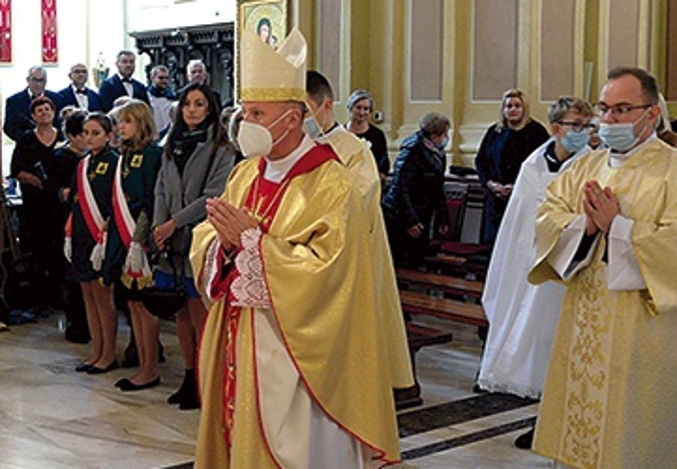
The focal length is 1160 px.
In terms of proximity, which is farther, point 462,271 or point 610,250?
point 462,271

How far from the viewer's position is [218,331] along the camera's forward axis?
367 centimetres

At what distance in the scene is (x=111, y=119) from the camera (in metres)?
7.07

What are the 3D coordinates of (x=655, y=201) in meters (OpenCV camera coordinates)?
(1.04, -0.11, 3.82)

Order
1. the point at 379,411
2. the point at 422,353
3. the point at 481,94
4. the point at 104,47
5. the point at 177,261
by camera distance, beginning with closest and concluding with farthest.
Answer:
the point at 379,411
the point at 177,261
the point at 422,353
the point at 481,94
the point at 104,47

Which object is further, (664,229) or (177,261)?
(177,261)

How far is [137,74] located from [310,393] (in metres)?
13.8

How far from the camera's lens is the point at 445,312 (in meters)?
7.26

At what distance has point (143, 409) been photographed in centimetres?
615

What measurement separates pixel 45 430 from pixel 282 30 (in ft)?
20.5

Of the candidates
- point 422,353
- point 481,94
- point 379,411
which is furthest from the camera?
point 481,94

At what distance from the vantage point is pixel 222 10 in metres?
15.1

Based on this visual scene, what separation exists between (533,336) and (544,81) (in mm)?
5135

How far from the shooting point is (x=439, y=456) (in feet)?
17.6

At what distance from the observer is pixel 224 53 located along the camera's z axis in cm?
1443

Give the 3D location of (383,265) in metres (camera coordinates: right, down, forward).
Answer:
(0.20, 0.14, 5.09)

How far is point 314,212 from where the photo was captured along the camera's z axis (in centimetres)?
355

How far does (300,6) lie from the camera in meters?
11.1

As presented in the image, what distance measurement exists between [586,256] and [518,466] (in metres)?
1.67

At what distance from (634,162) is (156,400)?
3352 millimetres

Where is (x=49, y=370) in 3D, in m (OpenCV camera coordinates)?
(-1.77, 0.83, 7.03)

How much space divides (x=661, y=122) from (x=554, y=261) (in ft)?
2.51

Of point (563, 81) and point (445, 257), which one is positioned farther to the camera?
point (563, 81)
